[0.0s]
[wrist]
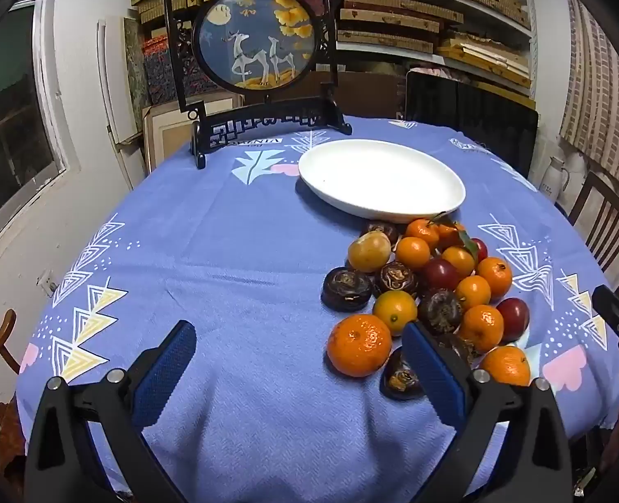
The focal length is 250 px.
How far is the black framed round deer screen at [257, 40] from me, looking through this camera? ~41.2 centimeters
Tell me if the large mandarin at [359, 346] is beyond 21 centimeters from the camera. No
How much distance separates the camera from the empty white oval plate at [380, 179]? ~38.8 centimeters
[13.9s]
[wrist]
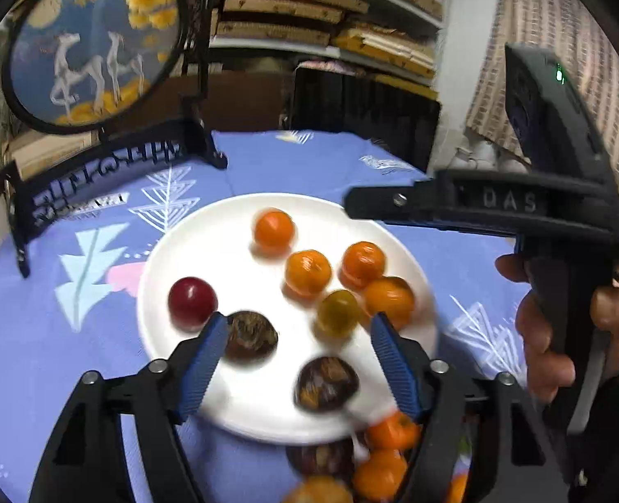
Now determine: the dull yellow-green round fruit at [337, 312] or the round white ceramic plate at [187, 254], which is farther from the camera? The round white ceramic plate
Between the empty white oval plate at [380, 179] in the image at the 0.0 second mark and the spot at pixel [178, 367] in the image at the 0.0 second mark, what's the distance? ~38.3 centimeters
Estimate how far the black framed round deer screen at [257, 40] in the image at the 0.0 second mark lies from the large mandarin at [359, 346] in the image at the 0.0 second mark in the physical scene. ~61.3 centimeters
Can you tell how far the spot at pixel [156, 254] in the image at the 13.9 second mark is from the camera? ~19.1 centimeters
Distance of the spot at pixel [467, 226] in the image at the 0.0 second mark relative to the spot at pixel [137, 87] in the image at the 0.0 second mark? ~178.3 centimeters
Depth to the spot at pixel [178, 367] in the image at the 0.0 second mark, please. ~8.7 centimeters
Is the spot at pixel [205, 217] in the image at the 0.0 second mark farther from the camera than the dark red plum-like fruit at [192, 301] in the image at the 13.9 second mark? Yes
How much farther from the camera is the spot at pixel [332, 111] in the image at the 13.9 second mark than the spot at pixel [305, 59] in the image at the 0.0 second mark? 59.5 centimeters
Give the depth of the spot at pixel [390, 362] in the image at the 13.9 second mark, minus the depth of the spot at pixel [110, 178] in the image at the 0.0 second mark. -94.9 centimeters
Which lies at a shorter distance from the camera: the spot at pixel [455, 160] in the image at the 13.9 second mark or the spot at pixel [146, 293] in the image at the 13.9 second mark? The spot at pixel [146, 293] in the image at the 13.9 second mark
